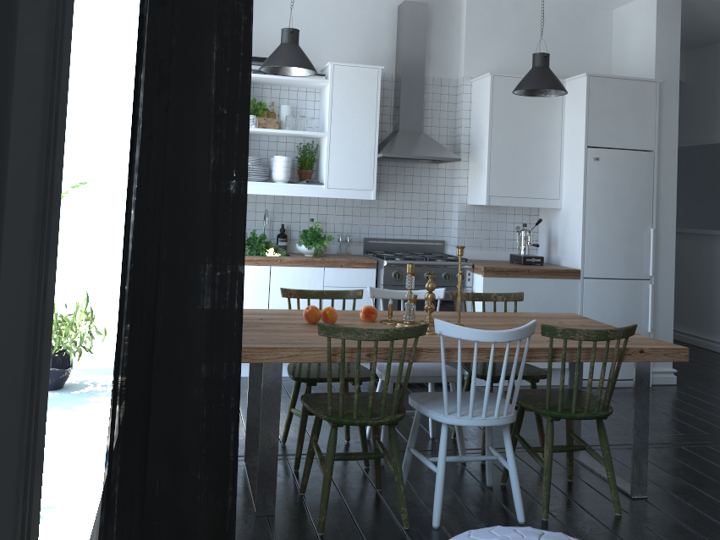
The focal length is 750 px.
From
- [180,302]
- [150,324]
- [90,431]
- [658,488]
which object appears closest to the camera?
[150,324]

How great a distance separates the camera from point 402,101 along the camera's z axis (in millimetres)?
5895

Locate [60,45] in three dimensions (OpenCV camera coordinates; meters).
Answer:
(-0.28, -0.21, 0.68)

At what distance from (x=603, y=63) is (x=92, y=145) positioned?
525 cm

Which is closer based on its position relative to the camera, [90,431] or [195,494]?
[195,494]

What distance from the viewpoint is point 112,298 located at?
2.28m

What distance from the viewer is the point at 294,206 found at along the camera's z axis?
5.98 m

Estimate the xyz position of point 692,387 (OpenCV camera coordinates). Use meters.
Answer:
(2.57, 0.89, 5.96)

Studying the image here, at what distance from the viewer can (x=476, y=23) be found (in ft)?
19.8

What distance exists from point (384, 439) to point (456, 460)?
0.56 m

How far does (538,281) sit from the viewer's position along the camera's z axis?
561 centimetres

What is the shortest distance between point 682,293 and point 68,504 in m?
7.75

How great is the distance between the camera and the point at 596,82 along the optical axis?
557 cm

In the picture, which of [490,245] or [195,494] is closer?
[195,494]

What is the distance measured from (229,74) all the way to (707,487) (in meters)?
4.03

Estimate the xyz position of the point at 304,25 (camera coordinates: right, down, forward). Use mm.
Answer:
(-455, -1974, 5850)

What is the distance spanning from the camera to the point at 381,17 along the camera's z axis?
5.99 metres

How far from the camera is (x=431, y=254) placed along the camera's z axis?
20.6 feet

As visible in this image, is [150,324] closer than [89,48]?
Yes

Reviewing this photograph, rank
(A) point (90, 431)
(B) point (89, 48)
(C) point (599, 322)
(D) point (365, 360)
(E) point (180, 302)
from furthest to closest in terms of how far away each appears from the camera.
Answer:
(C) point (599, 322)
(D) point (365, 360)
(B) point (89, 48)
(A) point (90, 431)
(E) point (180, 302)

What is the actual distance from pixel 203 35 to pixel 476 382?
5.46 metres

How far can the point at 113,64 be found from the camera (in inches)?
86.7

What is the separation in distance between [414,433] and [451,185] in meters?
3.15
